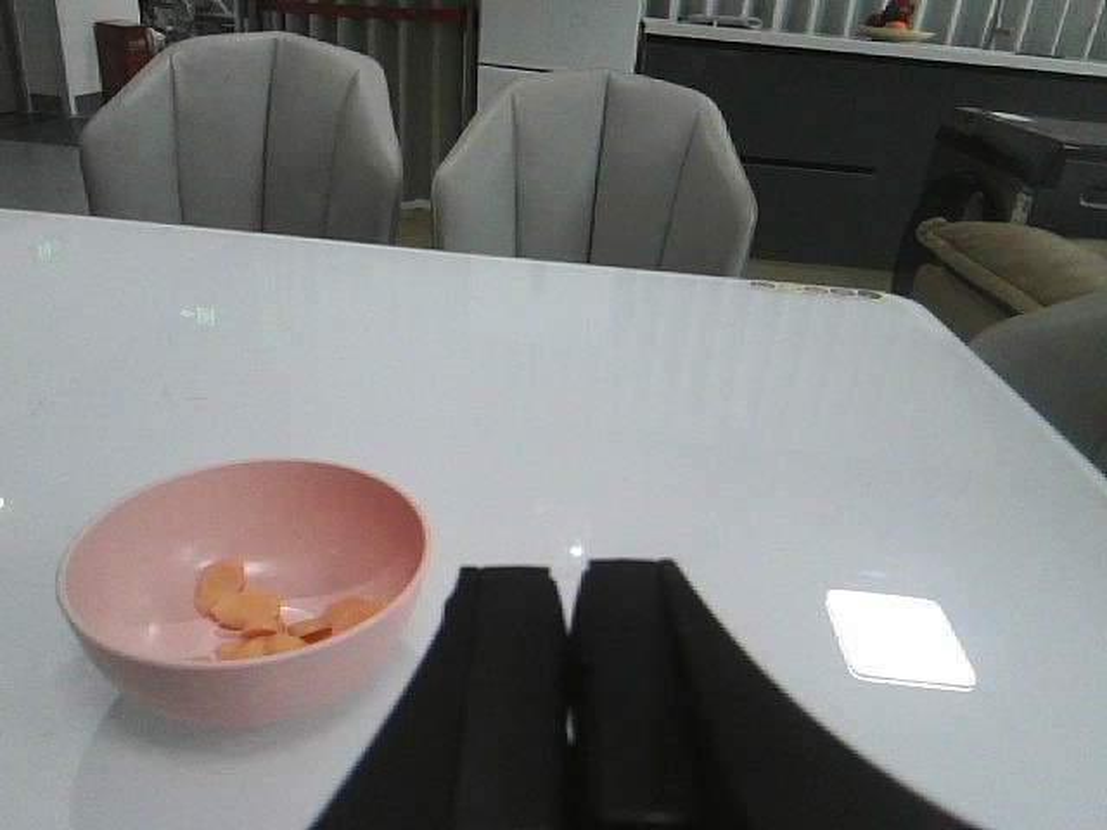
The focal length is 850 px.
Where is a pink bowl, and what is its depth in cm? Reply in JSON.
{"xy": [320, 531], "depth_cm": 39.4}
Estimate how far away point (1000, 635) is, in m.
0.417
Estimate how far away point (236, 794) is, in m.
0.300
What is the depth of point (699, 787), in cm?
7.8
